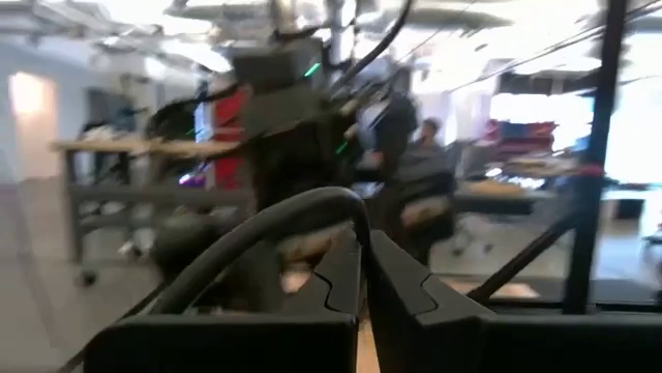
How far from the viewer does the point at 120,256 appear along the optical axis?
266.7cm

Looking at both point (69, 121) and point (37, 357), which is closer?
point (37, 357)

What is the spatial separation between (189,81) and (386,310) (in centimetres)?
471.2

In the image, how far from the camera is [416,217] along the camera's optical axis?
23.5cm

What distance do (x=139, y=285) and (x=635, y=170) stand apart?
185.19 inches

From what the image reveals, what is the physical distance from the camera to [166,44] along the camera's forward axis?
4.042 meters

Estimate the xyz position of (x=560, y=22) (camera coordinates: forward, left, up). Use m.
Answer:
(3.715, -2.537, 1.878)

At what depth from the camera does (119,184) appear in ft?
7.650

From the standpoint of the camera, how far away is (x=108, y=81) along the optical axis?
152.23 inches

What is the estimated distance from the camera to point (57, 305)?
1933 mm

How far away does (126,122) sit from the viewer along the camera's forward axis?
365.4 centimetres

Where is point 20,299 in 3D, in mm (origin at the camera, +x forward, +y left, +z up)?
(1973, 1861, -651)

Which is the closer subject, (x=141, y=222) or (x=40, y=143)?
(x=141, y=222)

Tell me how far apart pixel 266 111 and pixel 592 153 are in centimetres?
65.1

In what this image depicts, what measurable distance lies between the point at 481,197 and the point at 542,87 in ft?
12.127

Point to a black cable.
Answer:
(259, 233)

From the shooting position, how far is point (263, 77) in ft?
0.722

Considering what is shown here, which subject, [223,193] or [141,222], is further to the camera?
[141,222]
